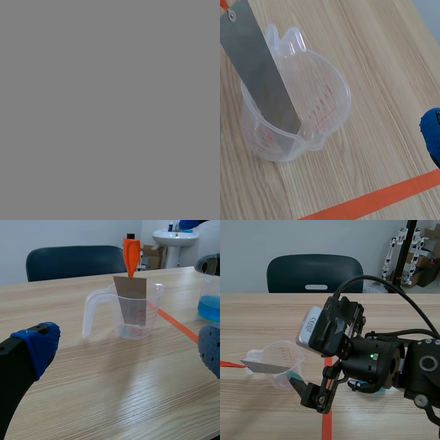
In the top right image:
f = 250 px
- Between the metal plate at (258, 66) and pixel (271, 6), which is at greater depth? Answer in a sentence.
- Comparing how far the metal plate at (258, 66) and pixel (271, 6) are from the camera, the farther is pixel (271, 6).
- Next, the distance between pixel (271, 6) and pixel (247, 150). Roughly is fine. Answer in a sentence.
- Pixel (247, 150) lies at a distance from pixel (271, 6) of about 23 cm.
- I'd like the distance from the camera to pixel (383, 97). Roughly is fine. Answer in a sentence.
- From the viewpoint of this photo, pixel (383, 97) is 38 cm away.
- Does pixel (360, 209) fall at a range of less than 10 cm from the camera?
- No.
